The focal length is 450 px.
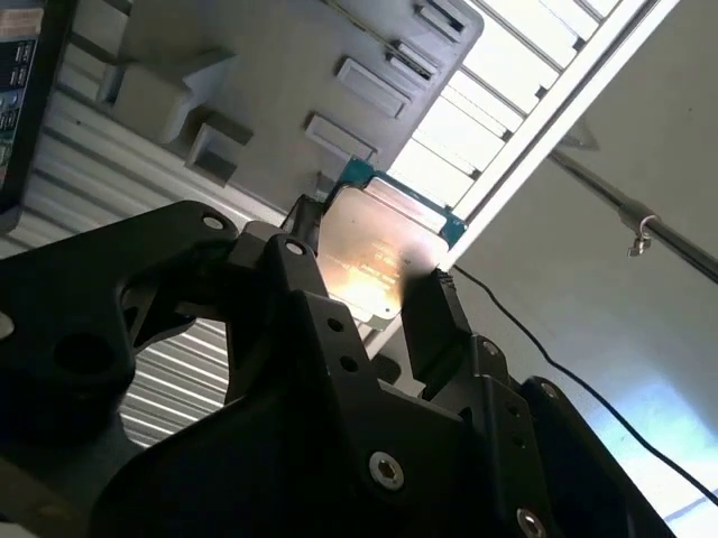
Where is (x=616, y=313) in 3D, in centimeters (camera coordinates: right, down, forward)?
(90.3, 15.8, 153.9)

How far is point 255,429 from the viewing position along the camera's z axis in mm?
68

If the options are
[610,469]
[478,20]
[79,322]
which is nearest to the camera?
[79,322]

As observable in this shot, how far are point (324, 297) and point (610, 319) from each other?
1.723 meters

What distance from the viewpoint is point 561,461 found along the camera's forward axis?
0.097 meters

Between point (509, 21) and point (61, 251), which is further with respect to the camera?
point (509, 21)

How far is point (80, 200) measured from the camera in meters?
0.386

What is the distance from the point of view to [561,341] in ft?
5.234

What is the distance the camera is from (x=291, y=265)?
10.2 centimetres

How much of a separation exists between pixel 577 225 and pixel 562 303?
295 millimetres

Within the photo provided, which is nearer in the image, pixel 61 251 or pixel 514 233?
pixel 61 251

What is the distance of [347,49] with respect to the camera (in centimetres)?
32.3

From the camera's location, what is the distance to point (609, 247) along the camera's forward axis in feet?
4.578

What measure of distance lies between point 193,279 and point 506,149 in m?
0.331

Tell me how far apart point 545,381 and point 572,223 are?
4.544 feet

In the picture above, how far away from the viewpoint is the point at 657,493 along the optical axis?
2105mm

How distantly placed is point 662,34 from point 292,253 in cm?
134.8

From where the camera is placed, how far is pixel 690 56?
1.100 meters

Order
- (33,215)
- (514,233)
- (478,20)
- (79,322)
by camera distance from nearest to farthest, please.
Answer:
(79,322) < (478,20) < (33,215) < (514,233)

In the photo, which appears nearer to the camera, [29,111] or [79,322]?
[79,322]

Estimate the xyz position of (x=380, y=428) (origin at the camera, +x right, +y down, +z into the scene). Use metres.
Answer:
(0.004, 0.025, 0.068)

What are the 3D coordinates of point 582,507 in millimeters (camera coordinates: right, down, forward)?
(46, 49, 90)

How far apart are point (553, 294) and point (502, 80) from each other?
1.291 metres
